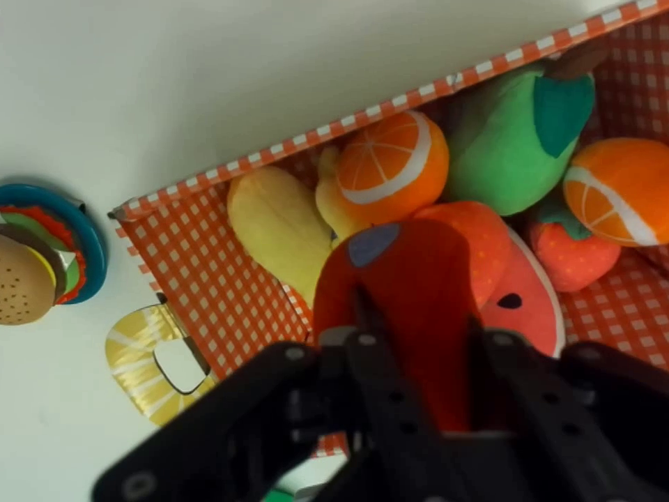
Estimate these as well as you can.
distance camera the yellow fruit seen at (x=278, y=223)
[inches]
10.9in.
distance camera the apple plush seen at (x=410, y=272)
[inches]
6.2in.
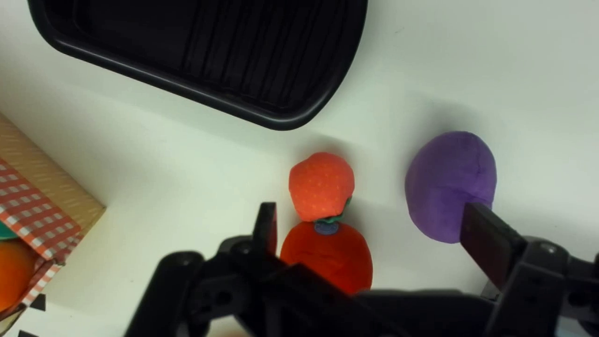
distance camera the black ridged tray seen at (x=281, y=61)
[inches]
11.3in.
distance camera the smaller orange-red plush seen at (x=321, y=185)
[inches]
10.6in.
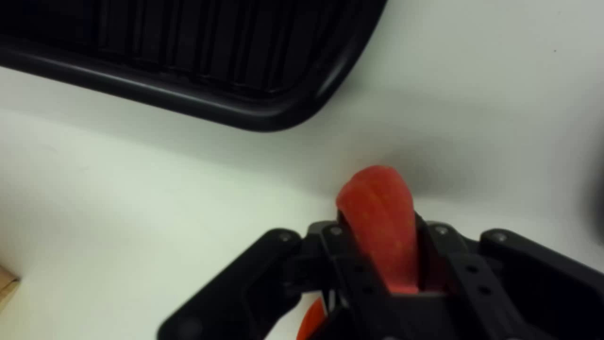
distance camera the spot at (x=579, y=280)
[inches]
3.8in.
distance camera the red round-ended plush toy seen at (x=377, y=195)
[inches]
5.7in.
